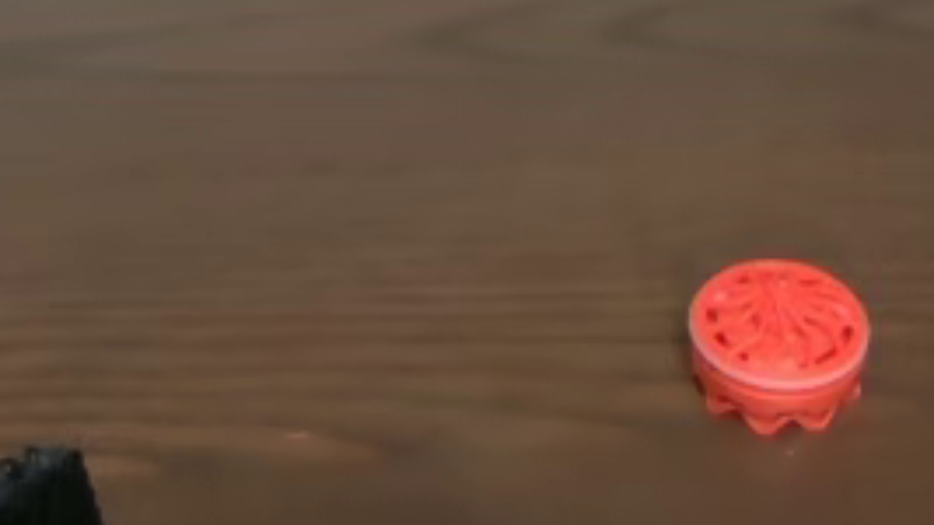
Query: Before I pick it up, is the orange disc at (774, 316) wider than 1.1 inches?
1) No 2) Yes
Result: 2) Yes
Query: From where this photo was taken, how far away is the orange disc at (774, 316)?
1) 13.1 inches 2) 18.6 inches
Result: 1) 13.1 inches
